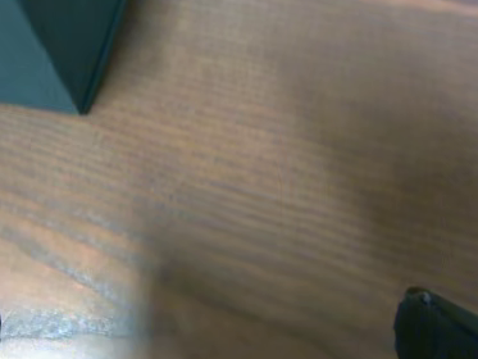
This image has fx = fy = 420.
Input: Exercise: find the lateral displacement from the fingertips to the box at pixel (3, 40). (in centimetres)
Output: About 6.8 cm to the left.
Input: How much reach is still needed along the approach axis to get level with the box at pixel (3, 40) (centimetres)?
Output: It's 8.1 cm.
